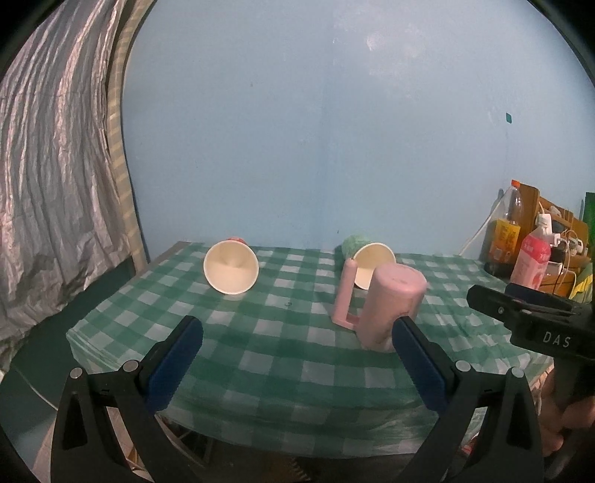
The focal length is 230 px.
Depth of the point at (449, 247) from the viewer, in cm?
approximately 54.1 cm
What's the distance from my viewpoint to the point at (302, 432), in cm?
approximately 15.6 cm
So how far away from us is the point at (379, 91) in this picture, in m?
approximately 0.402 m
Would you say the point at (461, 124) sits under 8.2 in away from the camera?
nope
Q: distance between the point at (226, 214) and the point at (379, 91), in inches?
approximately 18.5 in
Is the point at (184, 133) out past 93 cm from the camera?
nope
